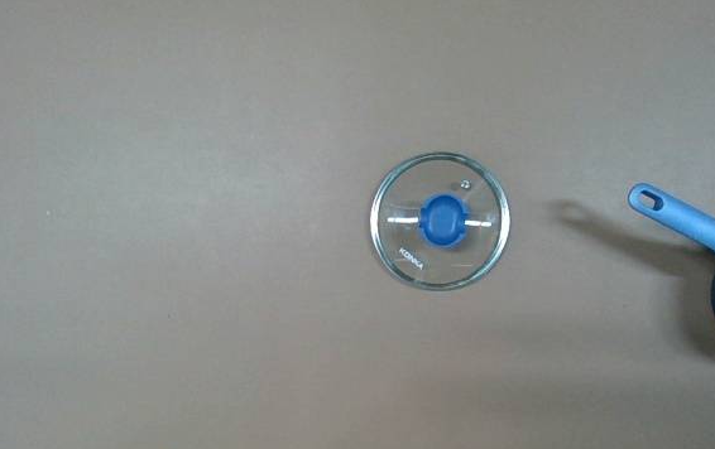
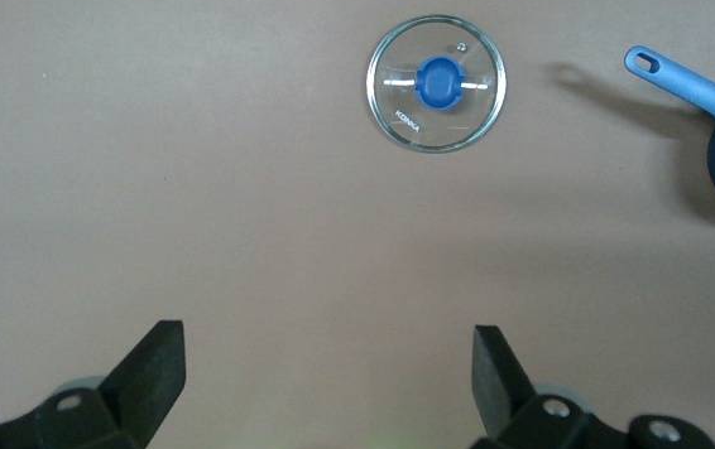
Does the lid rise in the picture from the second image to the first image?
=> no
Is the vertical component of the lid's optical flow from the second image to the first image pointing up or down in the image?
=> down
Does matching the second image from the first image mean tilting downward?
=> yes
